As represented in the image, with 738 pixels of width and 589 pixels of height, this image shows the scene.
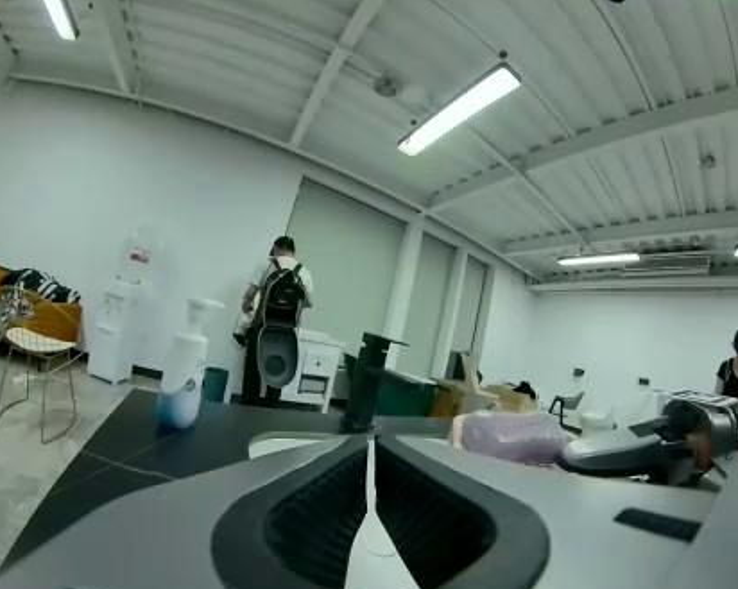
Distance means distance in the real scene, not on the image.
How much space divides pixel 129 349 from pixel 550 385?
5986mm

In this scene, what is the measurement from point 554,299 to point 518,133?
11.993 feet

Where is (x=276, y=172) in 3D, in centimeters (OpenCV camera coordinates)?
(-103.5, -138.0, 281.8)

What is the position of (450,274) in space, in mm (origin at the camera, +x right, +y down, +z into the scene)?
(1260, -308, 4082)

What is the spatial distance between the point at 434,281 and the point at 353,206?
160.1 cm

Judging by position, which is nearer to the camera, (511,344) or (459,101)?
(459,101)

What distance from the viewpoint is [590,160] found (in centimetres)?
198.7

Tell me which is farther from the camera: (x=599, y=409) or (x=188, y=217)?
(x=599, y=409)

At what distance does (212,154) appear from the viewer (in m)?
2.48

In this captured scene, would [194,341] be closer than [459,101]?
Yes

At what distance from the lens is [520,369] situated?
471.1 cm

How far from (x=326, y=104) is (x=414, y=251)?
2101 millimetres

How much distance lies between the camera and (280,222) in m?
2.83

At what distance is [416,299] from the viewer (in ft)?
12.39

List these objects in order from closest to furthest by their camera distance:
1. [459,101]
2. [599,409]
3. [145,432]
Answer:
[145,432] < [459,101] < [599,409]

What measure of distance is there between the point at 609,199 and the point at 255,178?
3.95m

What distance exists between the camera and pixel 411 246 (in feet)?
11.85

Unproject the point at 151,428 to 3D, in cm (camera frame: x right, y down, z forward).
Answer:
(-27.9, 17.1, 26.7)

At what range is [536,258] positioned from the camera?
4.30 m

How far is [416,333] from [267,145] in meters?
3.08

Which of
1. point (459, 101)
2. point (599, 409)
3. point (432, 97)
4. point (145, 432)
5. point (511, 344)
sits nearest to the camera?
point (145, 432)

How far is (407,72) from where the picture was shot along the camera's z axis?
1752 mm

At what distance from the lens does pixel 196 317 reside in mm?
316
